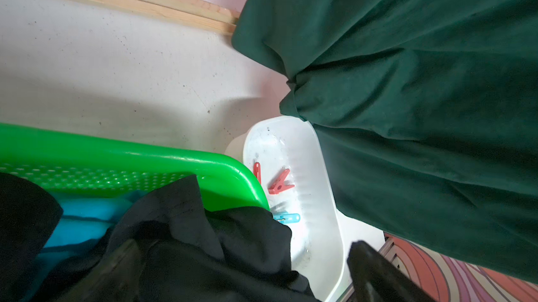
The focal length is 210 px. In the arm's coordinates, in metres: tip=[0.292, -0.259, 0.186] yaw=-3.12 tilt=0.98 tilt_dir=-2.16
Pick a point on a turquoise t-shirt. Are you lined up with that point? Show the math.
Turquoise t-shirt: at (84, 221)
Spot straight below the gripper: (160, 229)
Error right in the image ≈ -0.048 m
Error up in the image ≈ 0.006 m
Image right, in the arm's axes = (cos(yaw), sin(yaw)) = (cos(-3.12), sin(-3.12)) = (-1.000, -0.022)
Image up, in the arm's axes = (-sin(yaw), cos(yaw)) = (0.022, -1.000)
Move = error right × image right + error up × image up = -0.048 × (-1.000, -0.022) + 0.006 × (0.022, -1.000) = (0.048, -0.005) m
New position = tip + move = (0.292, -0.259) + (0.048, -0.005) = (0.340, -0.264) m
Distance to move = √(0.048² + (-0.005)²) = 0.048 m
Lined up (within 0.02 m)? 0.048 ≥ 0.02, so no
